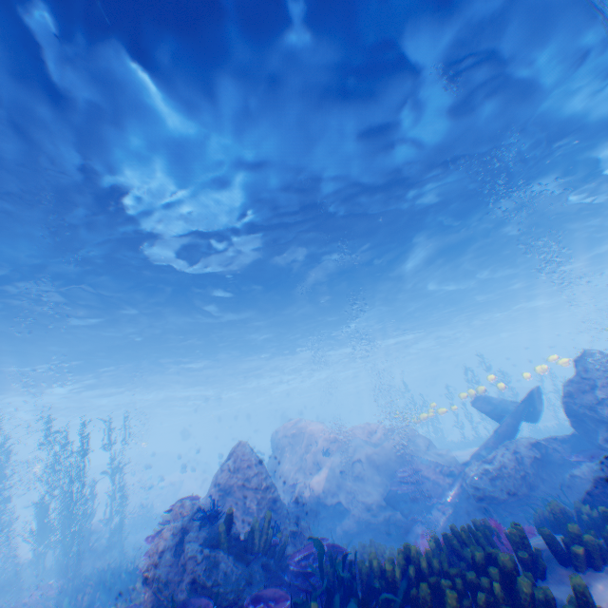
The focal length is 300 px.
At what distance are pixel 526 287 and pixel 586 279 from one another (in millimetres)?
7969

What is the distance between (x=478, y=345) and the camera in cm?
5725

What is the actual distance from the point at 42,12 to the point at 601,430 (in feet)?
58.9

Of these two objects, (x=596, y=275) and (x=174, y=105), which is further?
(x=596, y=275)

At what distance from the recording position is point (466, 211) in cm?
1504

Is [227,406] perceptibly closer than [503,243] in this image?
No

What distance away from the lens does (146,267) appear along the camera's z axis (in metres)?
13.7

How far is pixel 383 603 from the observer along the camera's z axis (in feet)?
14.5

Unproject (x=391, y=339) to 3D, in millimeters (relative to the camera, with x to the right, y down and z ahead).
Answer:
(10831, 4391, 37469)

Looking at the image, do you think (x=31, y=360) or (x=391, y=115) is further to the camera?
(x=31, y=360)

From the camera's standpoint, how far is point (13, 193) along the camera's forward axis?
29.7 ft

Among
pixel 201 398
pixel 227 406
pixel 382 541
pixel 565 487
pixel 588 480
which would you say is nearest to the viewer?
pixel 588 480

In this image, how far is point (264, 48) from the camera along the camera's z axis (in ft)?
23.2

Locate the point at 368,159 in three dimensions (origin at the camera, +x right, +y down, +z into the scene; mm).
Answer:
(2256, -5097, 10695)

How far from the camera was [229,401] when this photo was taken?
55594 mm

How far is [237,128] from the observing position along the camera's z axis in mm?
8680

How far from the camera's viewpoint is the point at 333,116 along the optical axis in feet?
29.4

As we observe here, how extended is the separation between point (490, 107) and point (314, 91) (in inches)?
236

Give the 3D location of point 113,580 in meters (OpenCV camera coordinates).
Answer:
(-7.28, 10.58, 11.62)

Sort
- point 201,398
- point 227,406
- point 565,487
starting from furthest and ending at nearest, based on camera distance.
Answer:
point 227,406 > point 201,398 > point 565,487

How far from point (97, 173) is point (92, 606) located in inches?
568

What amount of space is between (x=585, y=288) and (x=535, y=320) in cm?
1303

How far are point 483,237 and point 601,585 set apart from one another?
55.2ft
